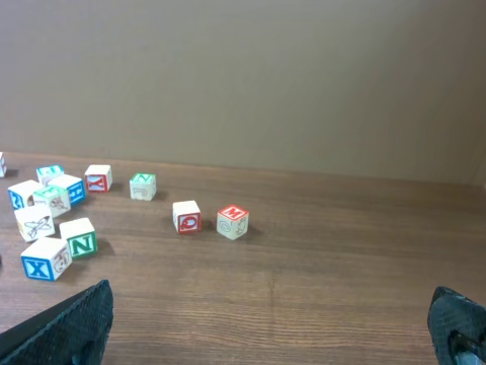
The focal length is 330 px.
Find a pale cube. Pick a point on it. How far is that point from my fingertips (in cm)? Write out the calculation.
Where the fingertips would meet: at (270, 302), depth ≈ 9.5 cm
Pale cube: at (46, 257), depth ≈ 31.8 cm
Ahead = object depth − fingertip depth = 31.8 − 9.5 = 22.3 cm
Right of the fingertips ≈ -22.0 cm
Down from the fingertips ≈ 3.9 cm
Distance = √(ahead² + right² + down²) = √(22.3² + (-22.0)² + 3.9²) = 31.6 cm
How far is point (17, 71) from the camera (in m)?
0.529
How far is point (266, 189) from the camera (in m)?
0.569
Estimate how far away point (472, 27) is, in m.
0.555
